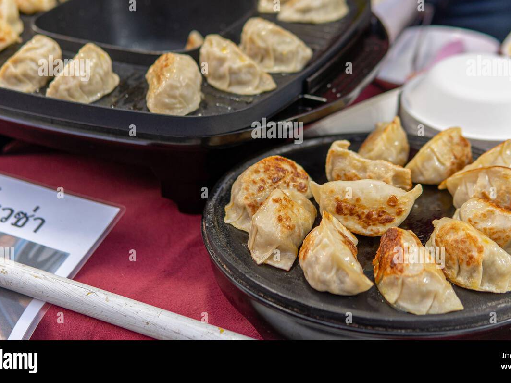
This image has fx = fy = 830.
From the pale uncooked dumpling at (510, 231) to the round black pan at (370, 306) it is 12.5 centimeters.
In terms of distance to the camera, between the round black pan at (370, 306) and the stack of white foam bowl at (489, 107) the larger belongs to the stack of white foam bowl.
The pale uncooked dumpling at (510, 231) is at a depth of 61.3 centimeters.
